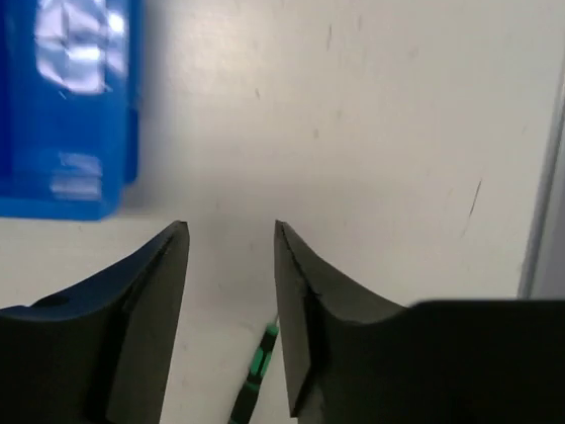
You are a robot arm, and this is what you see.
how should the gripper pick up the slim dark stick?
pinch it gently across its narrow sides
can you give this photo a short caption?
gripper over a thin black-and-green stick near a blue bin
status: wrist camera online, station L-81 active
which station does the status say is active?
station L-81 is active.
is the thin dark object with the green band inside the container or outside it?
outside
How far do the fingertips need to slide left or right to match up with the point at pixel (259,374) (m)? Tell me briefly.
It comes to 0.016 metres to the right.
